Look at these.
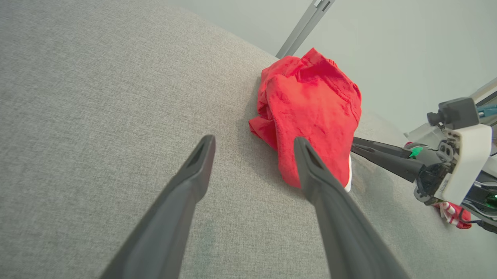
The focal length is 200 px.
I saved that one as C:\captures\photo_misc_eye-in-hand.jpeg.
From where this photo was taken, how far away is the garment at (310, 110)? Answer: 19.1 cm
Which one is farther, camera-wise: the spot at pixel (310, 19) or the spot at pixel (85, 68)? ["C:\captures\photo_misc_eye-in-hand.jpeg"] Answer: the spot at pixel (310, 19)
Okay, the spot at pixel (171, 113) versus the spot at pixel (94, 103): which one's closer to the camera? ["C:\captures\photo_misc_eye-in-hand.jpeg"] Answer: the spot at pixel (94, 103)
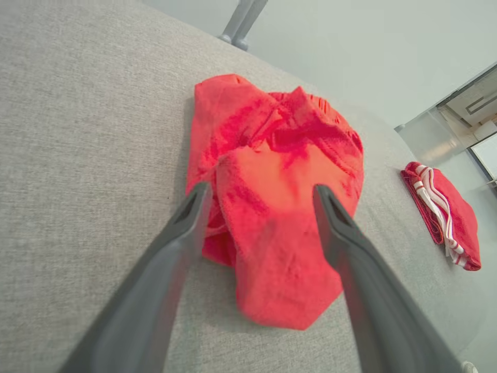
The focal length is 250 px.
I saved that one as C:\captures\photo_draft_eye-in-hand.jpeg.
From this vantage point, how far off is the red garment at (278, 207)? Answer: 13.2 cm
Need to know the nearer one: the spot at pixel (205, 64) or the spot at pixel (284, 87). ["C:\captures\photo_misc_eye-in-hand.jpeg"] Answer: the spot at pixel (284, 87)
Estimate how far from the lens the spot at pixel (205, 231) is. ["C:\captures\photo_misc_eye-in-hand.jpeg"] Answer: 15.3 cm
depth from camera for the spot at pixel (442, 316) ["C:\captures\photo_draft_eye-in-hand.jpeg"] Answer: 32.4 cm
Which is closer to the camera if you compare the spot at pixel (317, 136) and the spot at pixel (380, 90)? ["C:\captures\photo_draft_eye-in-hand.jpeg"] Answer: the spot at pixel (317, 136)
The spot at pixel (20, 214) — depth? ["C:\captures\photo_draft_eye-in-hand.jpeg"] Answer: 12.4 cm
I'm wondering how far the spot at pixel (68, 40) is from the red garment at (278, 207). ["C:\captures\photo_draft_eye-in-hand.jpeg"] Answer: 20.8 cm
